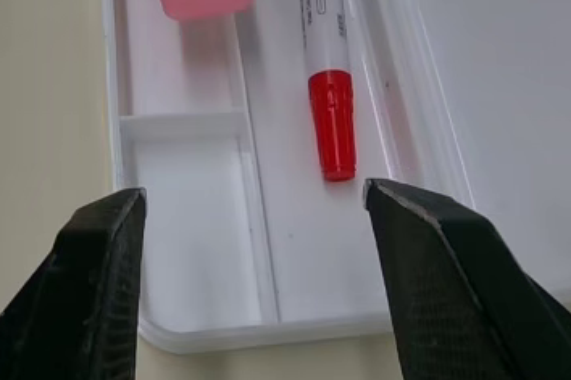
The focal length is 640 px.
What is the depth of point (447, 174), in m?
0.18
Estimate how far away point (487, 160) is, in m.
0.18
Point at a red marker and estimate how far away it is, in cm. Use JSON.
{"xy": [325, 29], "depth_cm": 20.1}
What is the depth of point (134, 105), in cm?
20.0
